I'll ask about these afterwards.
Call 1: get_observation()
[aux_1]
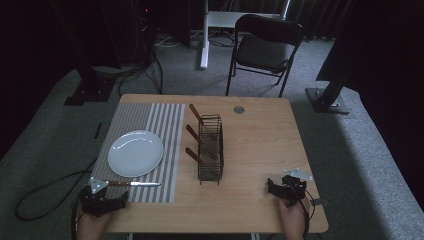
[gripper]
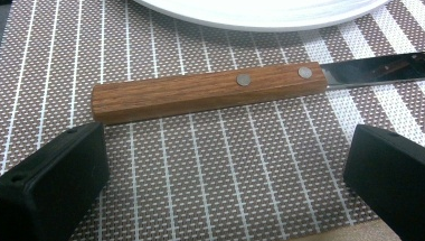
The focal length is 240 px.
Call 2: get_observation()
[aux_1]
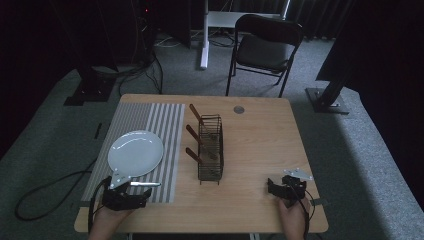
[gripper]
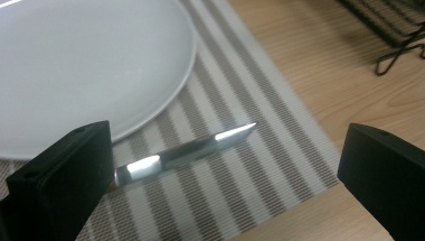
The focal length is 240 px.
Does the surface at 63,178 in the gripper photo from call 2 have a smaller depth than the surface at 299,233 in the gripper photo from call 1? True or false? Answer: true
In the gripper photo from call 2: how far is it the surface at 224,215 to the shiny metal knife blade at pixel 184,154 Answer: 4.8 centimetres
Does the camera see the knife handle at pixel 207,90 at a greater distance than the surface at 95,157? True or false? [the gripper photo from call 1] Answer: true
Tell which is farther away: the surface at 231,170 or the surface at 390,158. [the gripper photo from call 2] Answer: the surface at 231,170
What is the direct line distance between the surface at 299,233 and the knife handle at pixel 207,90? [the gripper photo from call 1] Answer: 6.4 centimetres
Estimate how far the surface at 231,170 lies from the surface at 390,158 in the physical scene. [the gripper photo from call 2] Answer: 10.5 centimetres
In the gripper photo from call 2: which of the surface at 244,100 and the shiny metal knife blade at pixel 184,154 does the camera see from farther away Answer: the surface at 244,100
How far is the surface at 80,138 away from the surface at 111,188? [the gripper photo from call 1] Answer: 3.0 centimetres
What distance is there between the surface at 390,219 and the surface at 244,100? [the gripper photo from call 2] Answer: 13.6 centimetres
